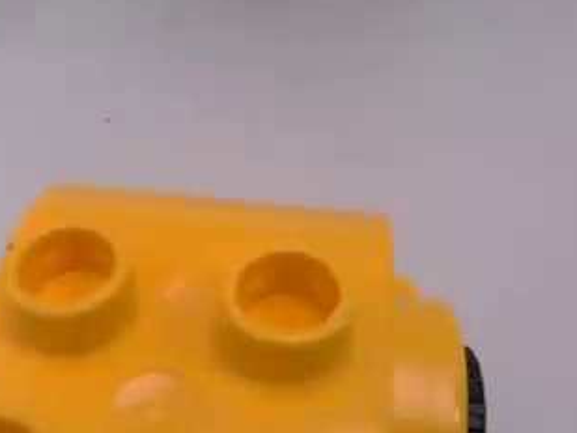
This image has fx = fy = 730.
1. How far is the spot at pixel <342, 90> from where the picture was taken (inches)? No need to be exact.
about 7 inches
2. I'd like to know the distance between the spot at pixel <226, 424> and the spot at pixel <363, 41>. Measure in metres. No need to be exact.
about 0.14 metres
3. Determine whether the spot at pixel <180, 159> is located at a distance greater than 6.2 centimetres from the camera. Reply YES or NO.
YES
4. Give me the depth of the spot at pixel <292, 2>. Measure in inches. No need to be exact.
about 8 inches
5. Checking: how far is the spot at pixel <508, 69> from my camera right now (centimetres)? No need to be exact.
about 18 centimetres
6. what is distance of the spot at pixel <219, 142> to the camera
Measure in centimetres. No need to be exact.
about 16 centimetres
